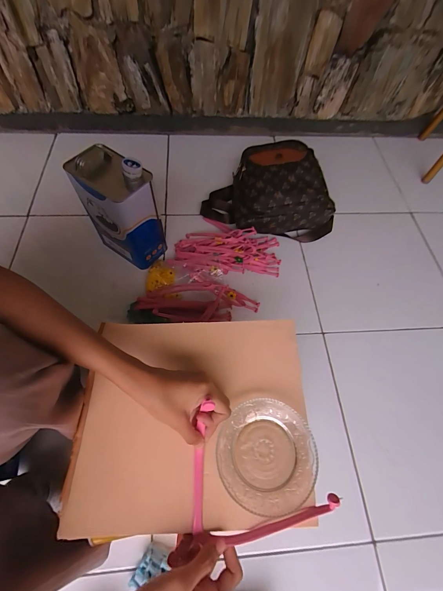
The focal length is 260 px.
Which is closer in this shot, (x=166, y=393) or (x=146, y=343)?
(x=166, y=393)

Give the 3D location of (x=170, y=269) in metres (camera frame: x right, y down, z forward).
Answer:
(-0.132, -0.069, 0.688)

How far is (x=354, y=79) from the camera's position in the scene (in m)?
0.839

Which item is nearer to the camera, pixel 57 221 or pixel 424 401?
pixel 424 401

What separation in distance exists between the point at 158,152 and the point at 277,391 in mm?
928

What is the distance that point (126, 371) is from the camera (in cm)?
27.6

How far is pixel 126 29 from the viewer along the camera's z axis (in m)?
0.704

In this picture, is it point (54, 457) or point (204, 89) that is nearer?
point (54, 457)

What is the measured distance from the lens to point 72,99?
2.732ft

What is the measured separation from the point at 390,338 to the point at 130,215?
2.222ft

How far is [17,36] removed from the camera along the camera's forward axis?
0.705 m

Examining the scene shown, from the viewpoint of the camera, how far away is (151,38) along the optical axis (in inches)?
28.52

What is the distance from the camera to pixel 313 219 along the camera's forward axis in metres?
0.702

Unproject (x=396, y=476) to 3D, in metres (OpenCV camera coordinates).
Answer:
(0.351, 0.364, 0.532)

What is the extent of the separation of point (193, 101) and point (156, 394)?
963 mm

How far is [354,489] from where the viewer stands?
1.733 feet

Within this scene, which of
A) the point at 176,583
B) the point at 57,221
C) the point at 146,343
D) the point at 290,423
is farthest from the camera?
the point at 57,221

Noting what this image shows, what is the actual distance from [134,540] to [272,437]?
0.364 metres

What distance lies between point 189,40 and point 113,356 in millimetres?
889

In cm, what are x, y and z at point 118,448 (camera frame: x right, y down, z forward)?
(-12.1, 17.9, 31.0)

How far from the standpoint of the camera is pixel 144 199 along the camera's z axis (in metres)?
0.551

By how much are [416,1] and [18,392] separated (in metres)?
1.176

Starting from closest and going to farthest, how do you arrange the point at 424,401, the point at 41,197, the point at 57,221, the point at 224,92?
the point at 424,401, the point at 57,221, the point at 224,92, the point at 41,197
